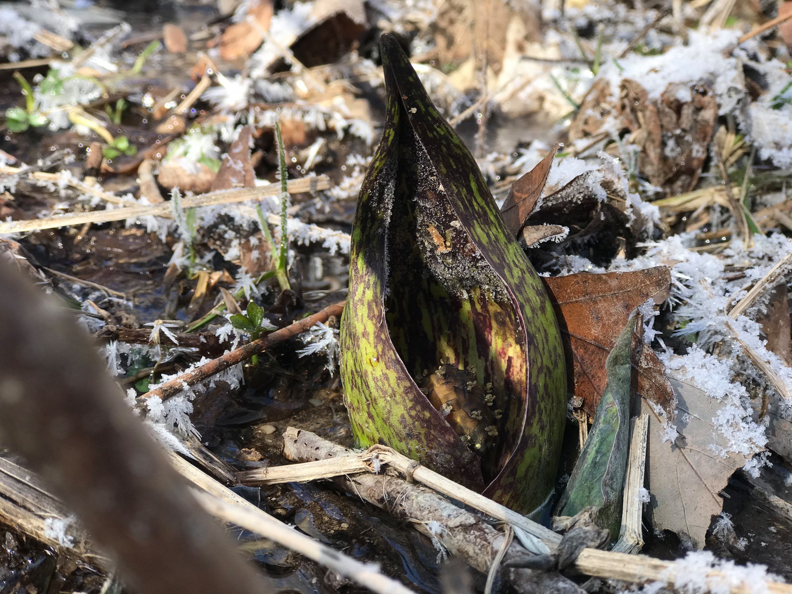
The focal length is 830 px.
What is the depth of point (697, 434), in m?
0.188
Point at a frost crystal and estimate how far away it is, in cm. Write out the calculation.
Position in the image: (321, 343)
Opposite edges: (310, 328), (335, 367)
Size in the image = √((335 - 310)² + (367 - 328)²) = 46 px
Physical size ≈ 1.3 cm
Depth = focal length × physical size / size in the image = 830 × 1.3 / 46 = 23.5 cm
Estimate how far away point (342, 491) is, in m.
0.195
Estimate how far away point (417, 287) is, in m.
0.207
